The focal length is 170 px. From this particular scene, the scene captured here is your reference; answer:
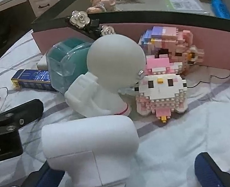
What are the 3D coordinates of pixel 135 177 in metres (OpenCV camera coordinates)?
(0.014, 0.058, 0.110)

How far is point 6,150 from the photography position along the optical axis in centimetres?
9.3

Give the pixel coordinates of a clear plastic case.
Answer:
(184, 3)

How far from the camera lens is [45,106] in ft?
0.56

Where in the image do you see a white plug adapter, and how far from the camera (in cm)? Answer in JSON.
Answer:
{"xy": [92, 148], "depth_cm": 8.8}

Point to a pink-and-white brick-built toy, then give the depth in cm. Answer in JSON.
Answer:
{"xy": [161, 91], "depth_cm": 12.9}

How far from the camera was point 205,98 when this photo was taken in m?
0.14

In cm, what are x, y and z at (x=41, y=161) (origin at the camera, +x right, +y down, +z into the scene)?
(-6.3, 5.6, 13.0)

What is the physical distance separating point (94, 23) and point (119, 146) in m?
0.10

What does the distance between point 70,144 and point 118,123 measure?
0.03m

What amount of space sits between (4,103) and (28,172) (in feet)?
0.35

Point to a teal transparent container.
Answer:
(65, 63)

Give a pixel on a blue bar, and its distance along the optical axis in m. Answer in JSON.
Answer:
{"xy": [221, 7], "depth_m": 0.233}

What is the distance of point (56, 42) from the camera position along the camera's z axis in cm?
21.0

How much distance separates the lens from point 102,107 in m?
0.12

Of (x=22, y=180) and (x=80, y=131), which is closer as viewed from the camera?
(x=80, y=131)

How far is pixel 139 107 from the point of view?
13.9 centimetres

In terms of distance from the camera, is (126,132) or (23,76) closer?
(126,132)

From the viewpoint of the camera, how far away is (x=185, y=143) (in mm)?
119

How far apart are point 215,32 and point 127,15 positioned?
0.282 ft

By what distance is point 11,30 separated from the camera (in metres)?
1.59

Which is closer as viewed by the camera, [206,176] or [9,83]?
[206,176]
